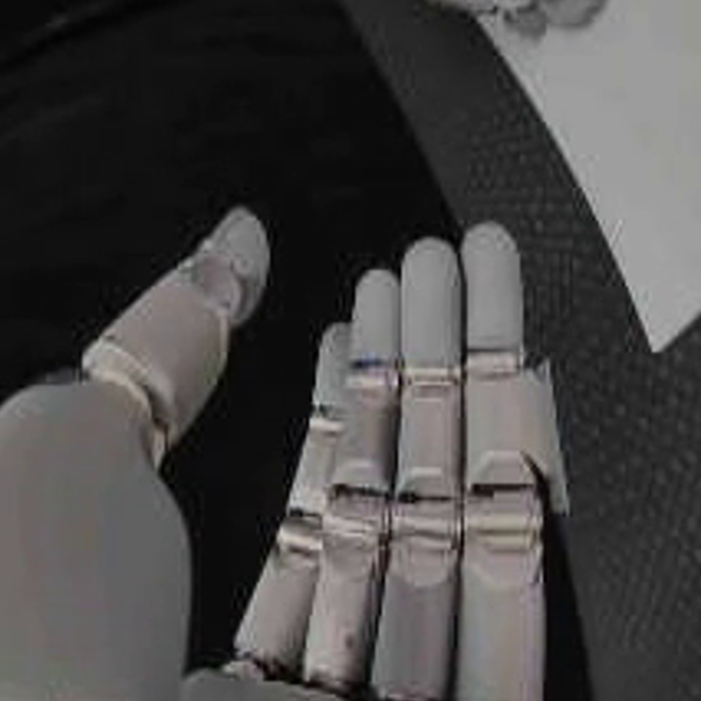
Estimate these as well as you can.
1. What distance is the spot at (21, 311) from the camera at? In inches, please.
29.2
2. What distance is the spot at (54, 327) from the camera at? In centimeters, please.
73.3
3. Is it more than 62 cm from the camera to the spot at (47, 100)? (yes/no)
Yes.
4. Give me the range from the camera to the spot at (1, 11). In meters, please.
0.950
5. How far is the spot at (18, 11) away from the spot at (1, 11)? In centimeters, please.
5.3
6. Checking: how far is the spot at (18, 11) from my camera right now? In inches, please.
38.6
